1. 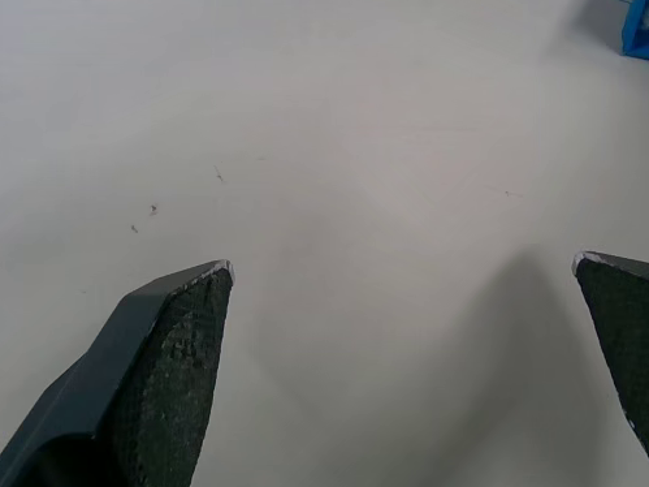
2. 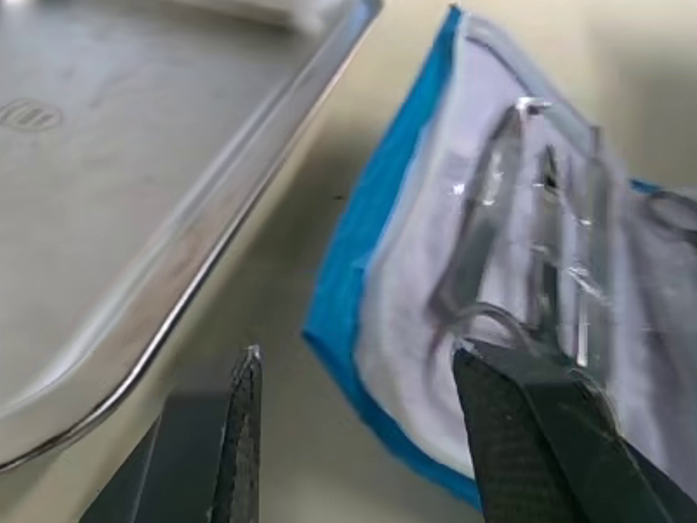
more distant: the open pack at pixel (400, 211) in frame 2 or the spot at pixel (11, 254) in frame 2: spot at pixel (11, 254) in frame 2
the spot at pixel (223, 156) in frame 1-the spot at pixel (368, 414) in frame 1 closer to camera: spot at pixel (368, 414) in frame 1
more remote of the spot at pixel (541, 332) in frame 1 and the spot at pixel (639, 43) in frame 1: spot at pixel (639, 43) in frame 1
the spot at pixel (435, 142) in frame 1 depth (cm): 13.6
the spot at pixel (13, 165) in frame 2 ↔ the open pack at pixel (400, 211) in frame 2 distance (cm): 14.3
